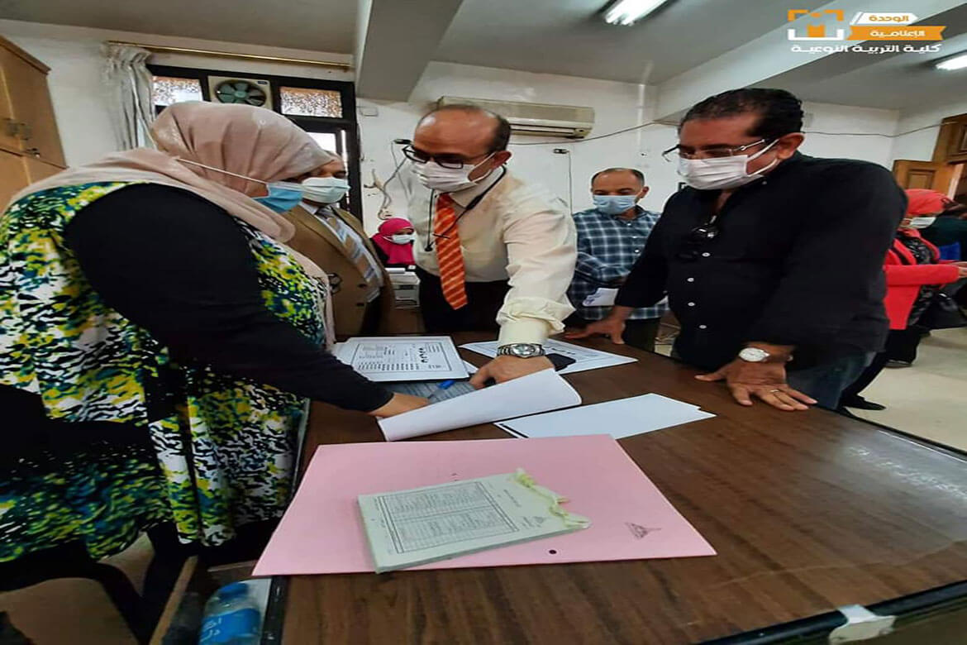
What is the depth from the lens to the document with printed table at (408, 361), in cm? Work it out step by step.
Opposite edges: (337, 358), (461, 358)
True size across the line of sight ≈ 31.1 cm
Size in pixels = 461 - 337 = 124 px
Focal length ≈ 440 px
Distance from the camera = focal length · true size / size in pixels = 440 · 31.1 / 124 = 110.4 cm
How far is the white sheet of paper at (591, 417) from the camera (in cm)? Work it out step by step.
Opposite edges: (497, 425), (712, 414)
True size across the line of sight ≈ 36.8 cm
Size in pixels = √((712 - 497)² + (425 - 414)²) = 215 px
Distance from the camera = focal length · true size / size in pixels = 440 · 36.8 / 215 = 75.3 cm
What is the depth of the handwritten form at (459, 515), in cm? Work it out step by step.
Opposite edges: (370, 553), (586, 518)
True size across the line of sight ≈ 22.9 cm
Size in pixels = √((586 - 370)² + (553 - 518)²) = 219 px
Distance from the camera = focal length · true size / size in pixels = 440 · 22.9 / 219 = 46.0 cm
